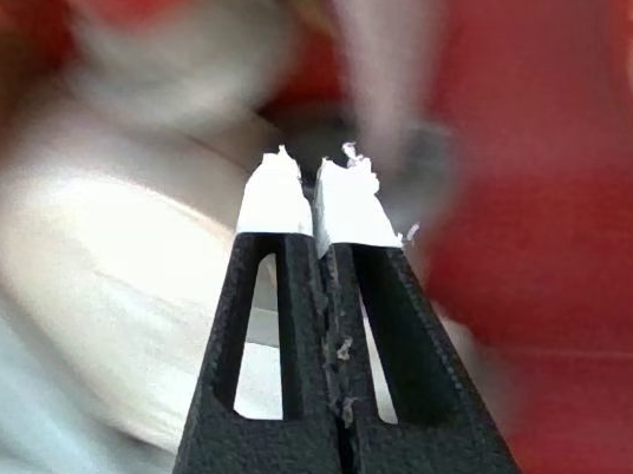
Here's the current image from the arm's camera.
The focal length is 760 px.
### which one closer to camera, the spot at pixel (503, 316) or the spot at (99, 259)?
spot at (99, 259)

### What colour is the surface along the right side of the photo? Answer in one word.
Red

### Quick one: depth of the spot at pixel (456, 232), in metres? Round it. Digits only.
0.53

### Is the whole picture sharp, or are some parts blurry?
The gripper fingers are fairly sharp, but everything behind them is very blurry.

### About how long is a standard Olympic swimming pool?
A standard Olympic swimming pool is 50 metres long.

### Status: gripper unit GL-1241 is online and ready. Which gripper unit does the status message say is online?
The message says gripper unit GL-1241 is online.

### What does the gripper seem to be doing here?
It seems to be moving with its fingers closed together over some blurry objects, though the exact task isn't clear.

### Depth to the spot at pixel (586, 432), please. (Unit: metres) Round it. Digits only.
0.55

